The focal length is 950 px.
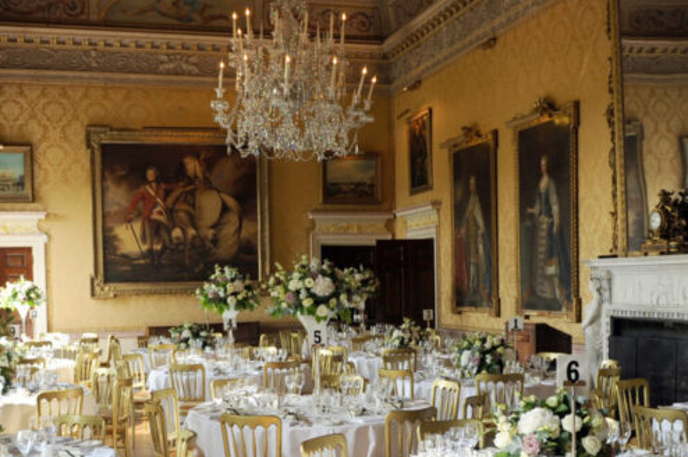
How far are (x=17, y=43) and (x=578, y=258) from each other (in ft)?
33.1

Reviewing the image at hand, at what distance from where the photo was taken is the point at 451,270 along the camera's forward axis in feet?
49.9

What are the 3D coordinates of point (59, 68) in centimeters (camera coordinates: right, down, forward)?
(-480, -266, 1643)

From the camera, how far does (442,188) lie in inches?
617

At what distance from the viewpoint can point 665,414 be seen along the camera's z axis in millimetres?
6385

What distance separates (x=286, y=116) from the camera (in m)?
10.8

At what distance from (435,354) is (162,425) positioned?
4704 mm

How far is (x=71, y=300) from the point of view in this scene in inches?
638

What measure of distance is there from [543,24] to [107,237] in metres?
8.14

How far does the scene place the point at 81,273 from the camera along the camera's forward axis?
16.3 meters

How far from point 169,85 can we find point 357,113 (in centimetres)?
696

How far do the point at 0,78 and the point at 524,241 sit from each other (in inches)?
360

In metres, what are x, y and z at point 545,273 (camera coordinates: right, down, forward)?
(2.61, 0.59, 12.35)

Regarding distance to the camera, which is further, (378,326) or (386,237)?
(386,237)

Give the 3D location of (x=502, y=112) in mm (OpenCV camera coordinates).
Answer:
(2216, -1610, 13587)

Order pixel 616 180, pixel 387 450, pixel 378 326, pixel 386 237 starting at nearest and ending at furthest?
pixel 387 450, pixel 616 180, pixel 378 326, pixel 386 237

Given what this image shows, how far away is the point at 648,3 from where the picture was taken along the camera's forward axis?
10.1 metres

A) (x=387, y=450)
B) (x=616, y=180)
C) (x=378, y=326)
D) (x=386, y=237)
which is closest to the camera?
(x=387, y=450)

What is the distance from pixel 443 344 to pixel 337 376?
4.13 meters

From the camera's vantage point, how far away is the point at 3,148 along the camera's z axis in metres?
16.0

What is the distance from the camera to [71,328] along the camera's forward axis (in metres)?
16.1

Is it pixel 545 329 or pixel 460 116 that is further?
pixel 460 116

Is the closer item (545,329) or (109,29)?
(545,329)
